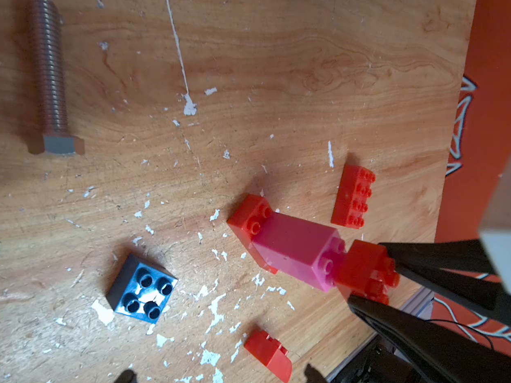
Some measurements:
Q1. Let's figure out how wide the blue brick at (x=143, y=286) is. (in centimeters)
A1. 3.6 centimeters

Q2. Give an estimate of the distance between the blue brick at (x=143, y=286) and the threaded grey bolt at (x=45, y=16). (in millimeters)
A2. 135 millimeters

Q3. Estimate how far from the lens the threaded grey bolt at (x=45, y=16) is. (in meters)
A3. 0.123 meters

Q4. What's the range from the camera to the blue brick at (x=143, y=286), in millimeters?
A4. 168 millimeters

